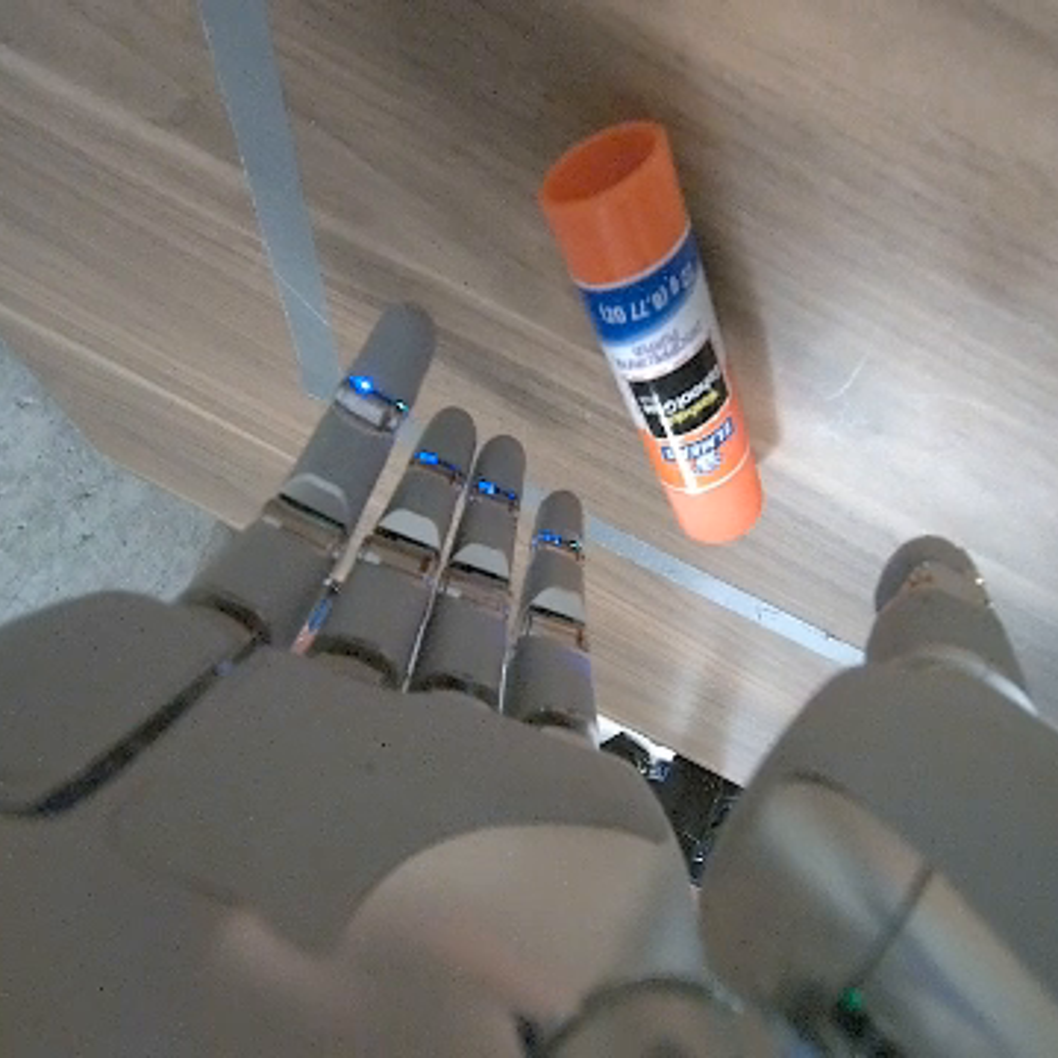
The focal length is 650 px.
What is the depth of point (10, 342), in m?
0.369
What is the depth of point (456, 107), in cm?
14.3
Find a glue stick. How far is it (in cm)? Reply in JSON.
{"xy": [653, 327], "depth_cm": 13.7}
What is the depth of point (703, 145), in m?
0.128
